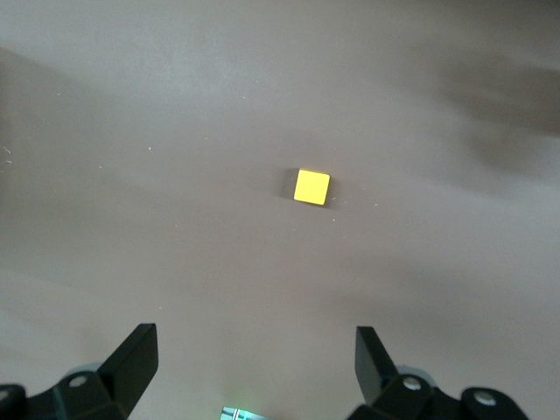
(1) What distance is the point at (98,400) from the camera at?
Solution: 0.098m
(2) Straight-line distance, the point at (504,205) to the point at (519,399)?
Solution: 0.380m
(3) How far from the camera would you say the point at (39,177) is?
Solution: 0.634m
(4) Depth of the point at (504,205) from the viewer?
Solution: 0.574m
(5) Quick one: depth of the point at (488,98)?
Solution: 0.545m
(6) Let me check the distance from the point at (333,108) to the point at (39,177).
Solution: 0.560m
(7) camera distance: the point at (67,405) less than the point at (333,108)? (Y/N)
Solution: Y
